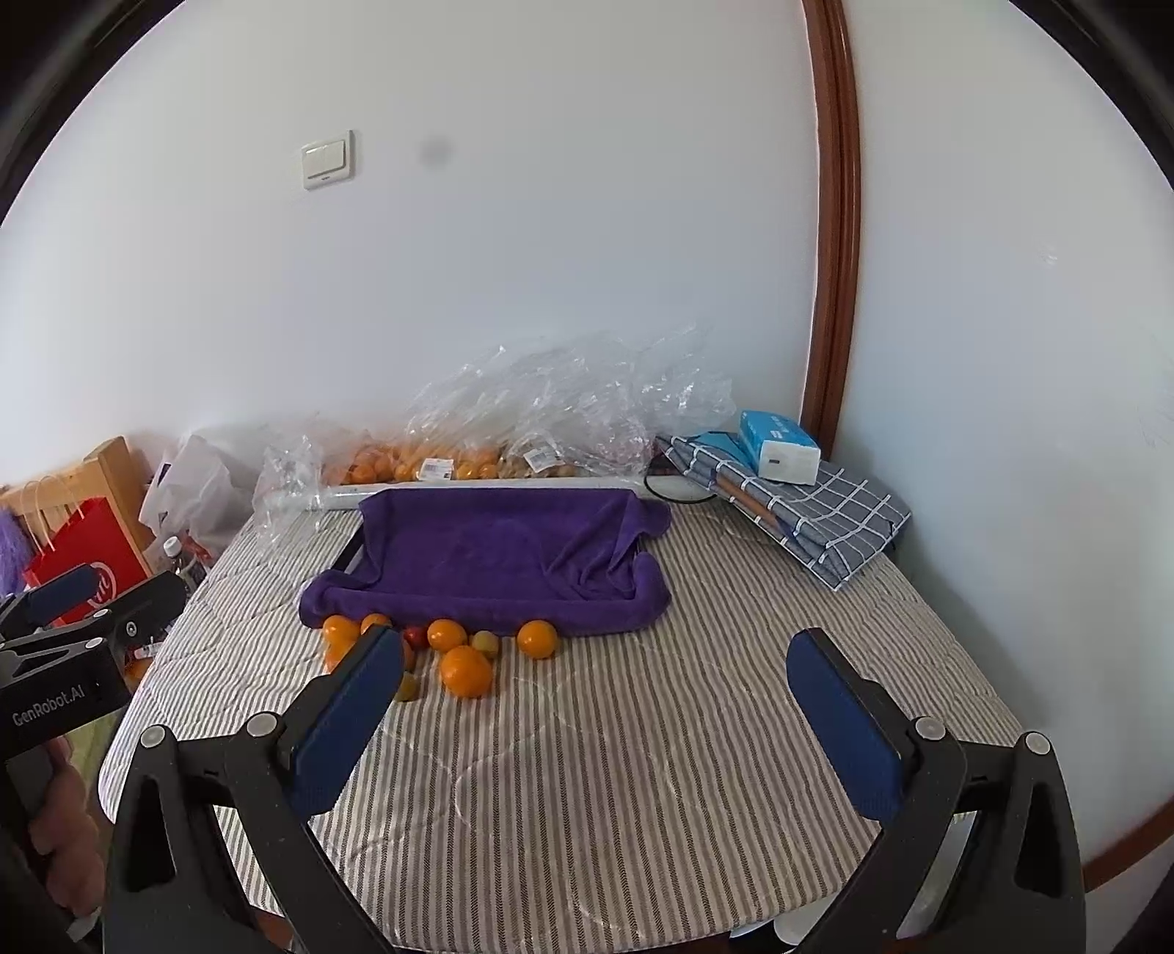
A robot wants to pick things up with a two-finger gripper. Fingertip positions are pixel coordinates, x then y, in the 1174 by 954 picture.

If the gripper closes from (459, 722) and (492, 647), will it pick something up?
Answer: Yes

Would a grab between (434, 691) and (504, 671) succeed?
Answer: Yes

